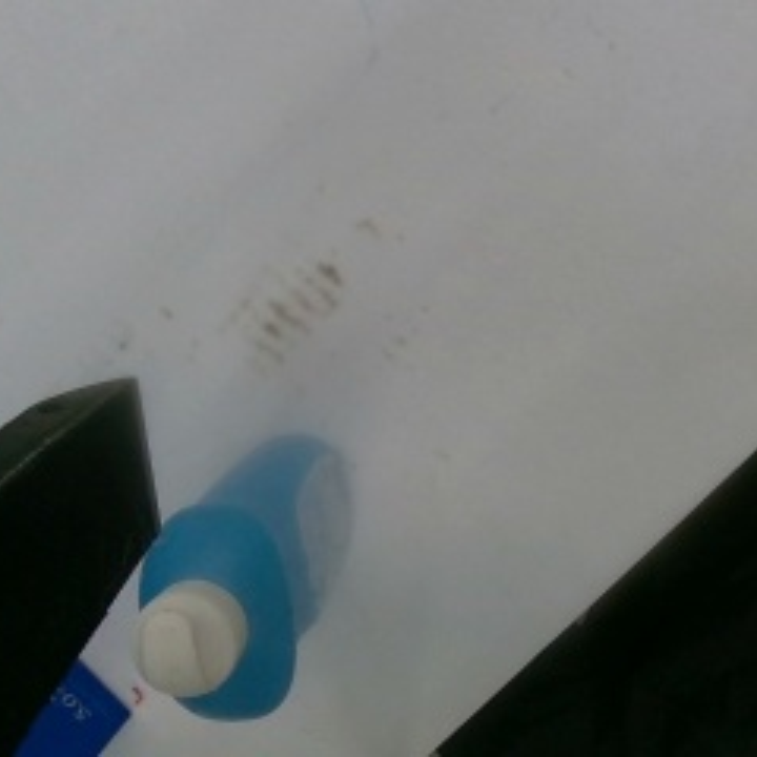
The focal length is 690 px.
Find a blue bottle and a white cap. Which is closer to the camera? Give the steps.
Blue bottle: at (244, 556), depth ≈ 23.0 cm
White cap: at (193, 622), depth ≈ 20.1 cm
Depths: 20.1 < 23.0
Answer: white cap
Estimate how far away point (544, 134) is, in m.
0.374
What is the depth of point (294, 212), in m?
0.381
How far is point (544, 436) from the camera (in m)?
0.386
